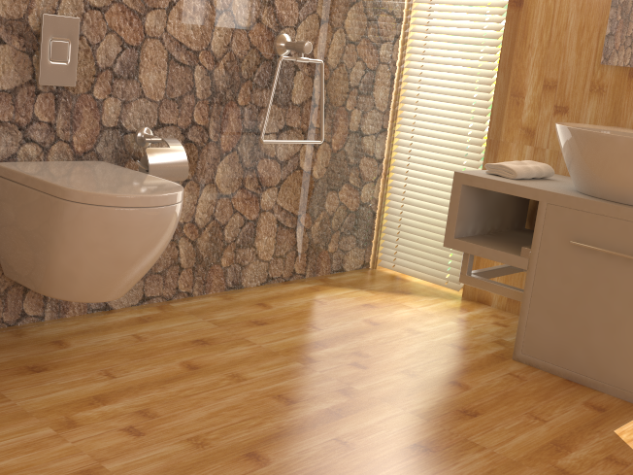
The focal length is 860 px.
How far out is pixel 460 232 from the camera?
301 cm

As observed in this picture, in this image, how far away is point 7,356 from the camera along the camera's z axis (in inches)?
92.6

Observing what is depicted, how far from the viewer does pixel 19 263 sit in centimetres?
237

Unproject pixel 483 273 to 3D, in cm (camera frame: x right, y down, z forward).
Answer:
(59, 13, 308)

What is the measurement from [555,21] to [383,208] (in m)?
1.07

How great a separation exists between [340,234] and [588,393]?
130 cm

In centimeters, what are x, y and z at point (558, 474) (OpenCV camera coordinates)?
(57, 56, 208)

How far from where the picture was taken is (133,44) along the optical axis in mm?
2636

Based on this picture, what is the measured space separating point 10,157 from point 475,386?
4.95 ft

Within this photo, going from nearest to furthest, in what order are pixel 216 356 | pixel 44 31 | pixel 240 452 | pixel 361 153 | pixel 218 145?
pixel 240 452 < pixel 44 31 < pixel 216 356 < pixel 218 145 < pixel 361 153

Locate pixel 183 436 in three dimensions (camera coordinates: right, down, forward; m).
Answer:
(-0.31, 0.47, 2.02)

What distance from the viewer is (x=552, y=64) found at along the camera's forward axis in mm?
3217

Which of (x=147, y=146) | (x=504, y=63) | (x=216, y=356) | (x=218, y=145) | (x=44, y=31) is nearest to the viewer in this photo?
(x=44, y=31)

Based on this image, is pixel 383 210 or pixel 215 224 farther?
pixel 383 210

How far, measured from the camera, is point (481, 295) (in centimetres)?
350

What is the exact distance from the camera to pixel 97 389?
2.22m

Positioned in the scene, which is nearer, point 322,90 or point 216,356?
point 216,356

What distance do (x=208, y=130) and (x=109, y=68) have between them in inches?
18.1

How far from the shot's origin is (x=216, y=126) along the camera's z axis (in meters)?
2.97

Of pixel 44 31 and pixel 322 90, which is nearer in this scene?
pixel 44 31

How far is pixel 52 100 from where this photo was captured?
2.48 m

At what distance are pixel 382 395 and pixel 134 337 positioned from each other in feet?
2.56

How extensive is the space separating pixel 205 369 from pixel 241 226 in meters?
0.83
